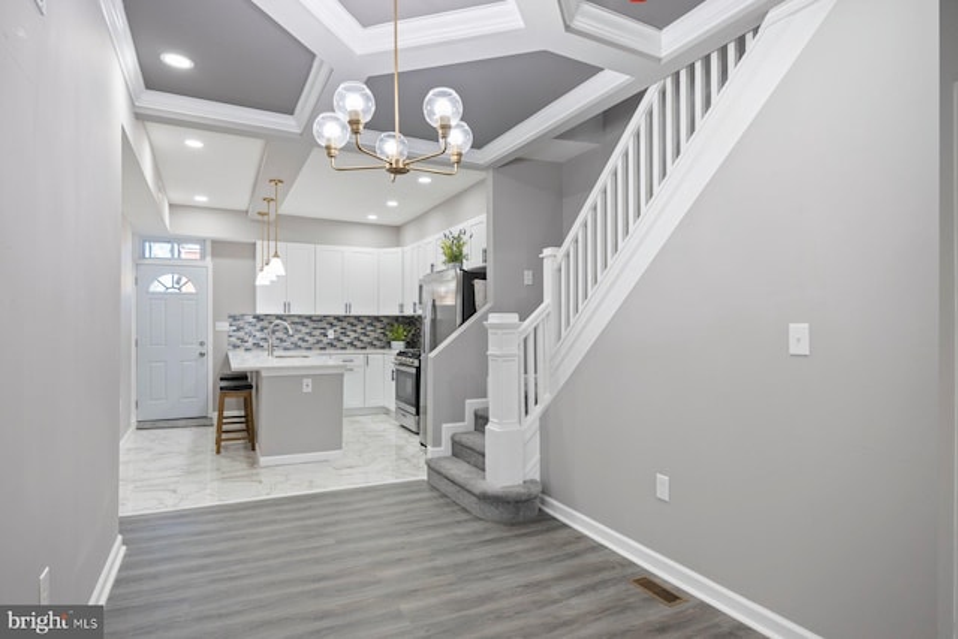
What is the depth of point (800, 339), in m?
2.164
